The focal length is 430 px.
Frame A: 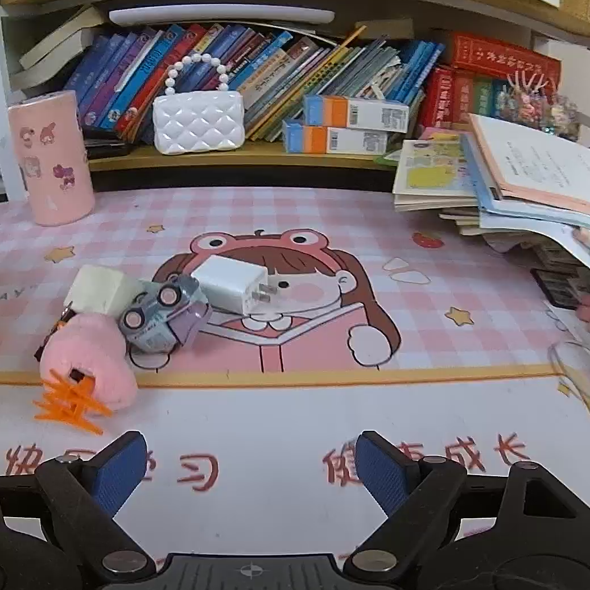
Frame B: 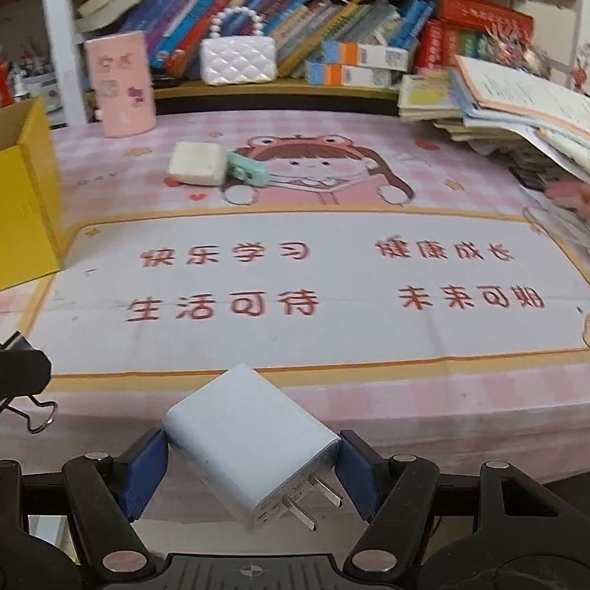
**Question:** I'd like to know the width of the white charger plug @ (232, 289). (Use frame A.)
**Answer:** 5.7 cm

